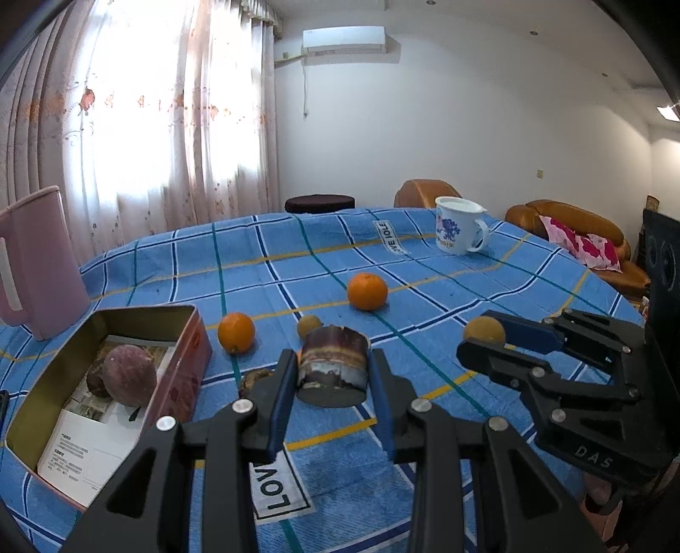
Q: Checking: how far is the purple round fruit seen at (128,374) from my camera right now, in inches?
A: 6
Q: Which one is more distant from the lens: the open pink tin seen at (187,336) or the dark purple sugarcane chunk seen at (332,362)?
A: open pink tin
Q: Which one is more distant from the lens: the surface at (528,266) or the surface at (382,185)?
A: surface at (382,185)
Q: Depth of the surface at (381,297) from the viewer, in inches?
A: 11
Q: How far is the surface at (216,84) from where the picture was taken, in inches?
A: 48
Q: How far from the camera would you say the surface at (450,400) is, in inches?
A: 7
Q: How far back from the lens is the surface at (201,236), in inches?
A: 16
